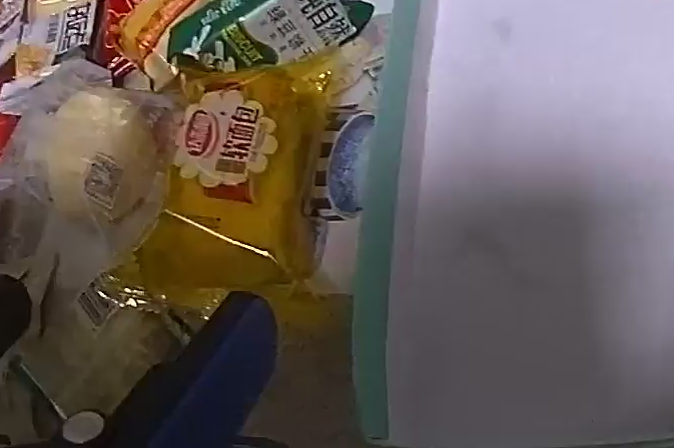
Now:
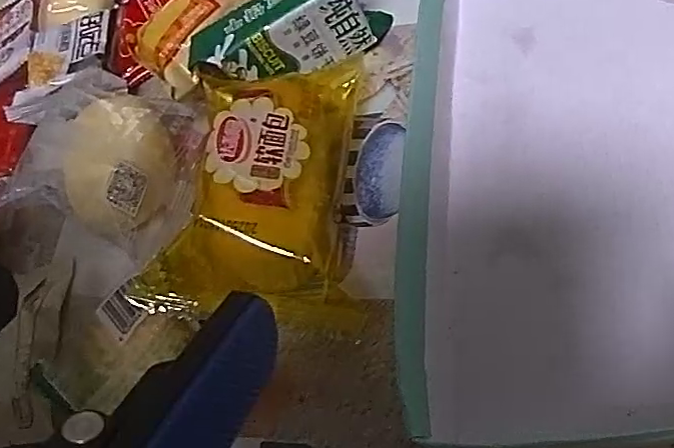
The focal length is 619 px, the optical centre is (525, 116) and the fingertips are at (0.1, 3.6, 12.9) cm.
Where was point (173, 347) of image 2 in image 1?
[143, 340]
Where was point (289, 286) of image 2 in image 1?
[257, 281]
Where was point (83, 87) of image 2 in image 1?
[66, 79]
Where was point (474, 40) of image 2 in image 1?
[453, 30]
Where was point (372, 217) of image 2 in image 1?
[343, 211]
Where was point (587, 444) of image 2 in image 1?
out of view
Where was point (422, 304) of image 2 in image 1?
[385, 301]
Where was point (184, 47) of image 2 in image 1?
[163, 39]
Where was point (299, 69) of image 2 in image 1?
[277, 60]
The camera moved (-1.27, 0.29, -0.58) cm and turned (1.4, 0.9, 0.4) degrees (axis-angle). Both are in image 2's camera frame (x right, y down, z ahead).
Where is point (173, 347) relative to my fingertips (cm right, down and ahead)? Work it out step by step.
Same point in image 1: (143, 340)
Lens distortion: too large to triangulate
Estimated depth ≈ 15.9 cm
Right of the camera ≈ -10.9 cm
Down from the camera ≈ 7.1 cm
Offset = (right, down, depth) − fingertips = (-10.9, 7.1, 15.9) − (0.1, 3.6, 12.9) = (-11.0, 3.5, 3.0) cm
Would closing now pinch that exact spot? no
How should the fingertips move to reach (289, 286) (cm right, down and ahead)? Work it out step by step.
Same point in image 1: (257, 281)
Lens distortion: too large to triangulate
Estimated depth ≈ 16.8 cm
Right of the camera ≈ -6.9 cm
Down from the camera ≈ 5.0 cm
Offset = (right, down, depth) − fingertips = (-6.9, 5.0, 16.8) − (0.1, 3.6, 12.9) = (-7.0, 1.4, 3.9) cm
Would closing now pinch that exact spot? no
